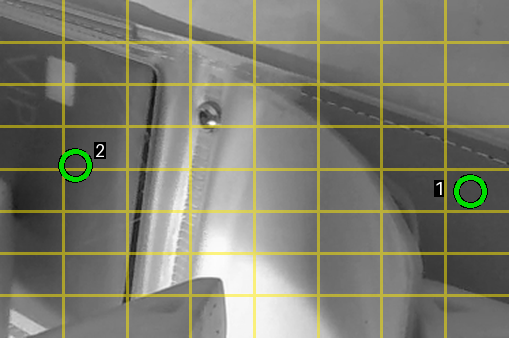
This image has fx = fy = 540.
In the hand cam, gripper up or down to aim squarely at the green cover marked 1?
Up.
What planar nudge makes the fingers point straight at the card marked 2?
Left: 58 mm / up: 0 mm.
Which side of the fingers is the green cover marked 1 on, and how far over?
Right: 31 mm.
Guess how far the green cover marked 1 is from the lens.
Roughly 103 mm.
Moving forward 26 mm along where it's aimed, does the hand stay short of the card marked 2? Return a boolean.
True
